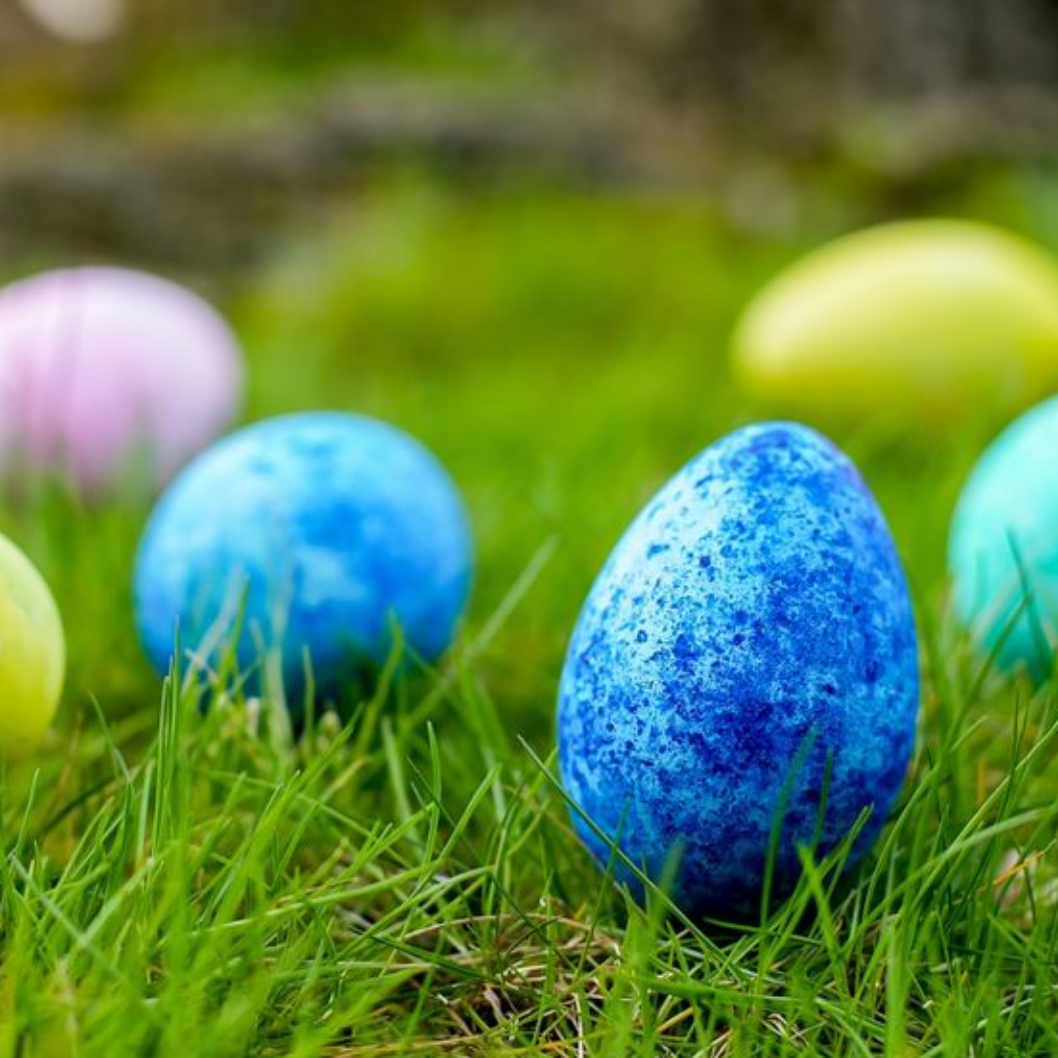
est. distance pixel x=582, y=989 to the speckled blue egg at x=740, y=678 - 39 mm.
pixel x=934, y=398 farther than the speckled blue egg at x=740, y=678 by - 197 mm.
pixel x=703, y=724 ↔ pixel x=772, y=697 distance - 8 mm.
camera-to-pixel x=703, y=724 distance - 263 mm.
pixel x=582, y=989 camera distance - 266 mm.
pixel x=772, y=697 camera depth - 261 mm.
